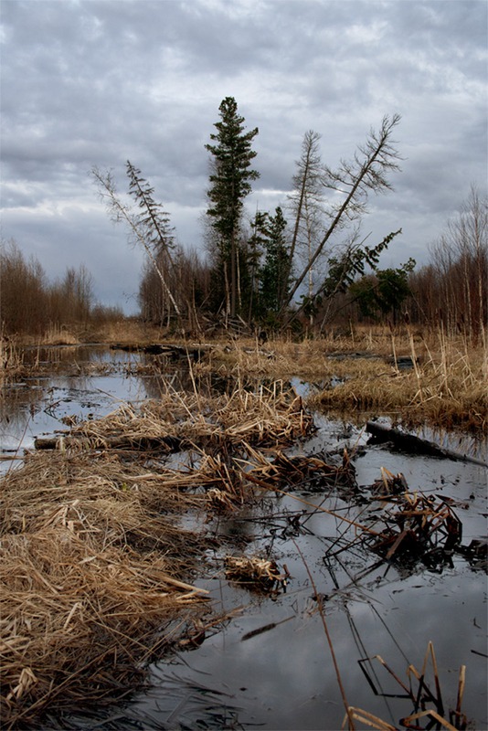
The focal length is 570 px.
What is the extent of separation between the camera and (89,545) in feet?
10.8

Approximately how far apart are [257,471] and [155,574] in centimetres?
220

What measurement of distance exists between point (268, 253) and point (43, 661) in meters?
41.9

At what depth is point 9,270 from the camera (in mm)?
25781

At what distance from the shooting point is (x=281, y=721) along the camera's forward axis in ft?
6.91

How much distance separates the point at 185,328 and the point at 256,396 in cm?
2226

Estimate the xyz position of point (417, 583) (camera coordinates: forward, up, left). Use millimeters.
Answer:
(3176, -1222, -971)

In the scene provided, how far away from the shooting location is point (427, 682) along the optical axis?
2.33 meters

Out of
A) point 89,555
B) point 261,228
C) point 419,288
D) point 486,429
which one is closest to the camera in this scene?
point 89,555

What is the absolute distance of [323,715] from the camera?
2135 mm

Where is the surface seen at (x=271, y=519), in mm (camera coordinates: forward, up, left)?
(4230, -1150, -208)

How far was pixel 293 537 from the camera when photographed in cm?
391

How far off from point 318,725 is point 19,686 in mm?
1138

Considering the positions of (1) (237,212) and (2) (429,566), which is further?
(1) (237,212)

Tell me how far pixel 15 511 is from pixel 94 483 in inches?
27.1

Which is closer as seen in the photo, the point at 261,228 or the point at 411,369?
the point at 411,369

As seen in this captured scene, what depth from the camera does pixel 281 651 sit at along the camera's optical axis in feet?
8.34

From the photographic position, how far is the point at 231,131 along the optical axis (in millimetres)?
29922

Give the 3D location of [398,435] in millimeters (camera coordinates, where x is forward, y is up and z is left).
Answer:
(6461, -797, -1766)

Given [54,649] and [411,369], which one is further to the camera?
[411,369]

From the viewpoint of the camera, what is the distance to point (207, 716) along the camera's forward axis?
2.12m

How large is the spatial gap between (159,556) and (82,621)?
33.9 inches

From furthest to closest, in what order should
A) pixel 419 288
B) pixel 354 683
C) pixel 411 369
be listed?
pixel 419 288
pixel 411 369
pixel 354 683
